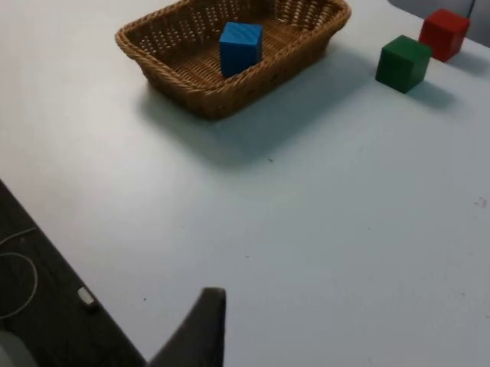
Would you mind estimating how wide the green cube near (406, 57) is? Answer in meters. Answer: Around 0.066m.
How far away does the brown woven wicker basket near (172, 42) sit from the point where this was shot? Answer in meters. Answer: Around 0.674m.
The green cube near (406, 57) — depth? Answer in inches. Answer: Around 24.1in.
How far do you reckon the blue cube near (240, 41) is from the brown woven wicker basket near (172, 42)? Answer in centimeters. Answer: Around 12.1cm.
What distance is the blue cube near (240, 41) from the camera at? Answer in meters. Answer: Around 0.605m.
